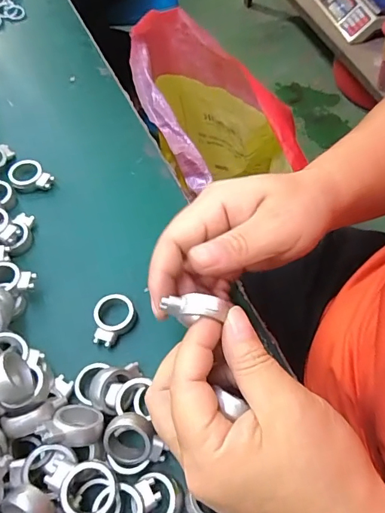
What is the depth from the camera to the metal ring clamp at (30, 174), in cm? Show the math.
Opposite edges: (7, 178), (54, 178)
Actual span across the line of sight: about 3.7 cm
Span in pixels = 54 - 7 = 47 px
Focal length: about 430 px
Depth = focal length * actual span / span in pixels = 430 * 3.7 / 47 = 33.9 cm
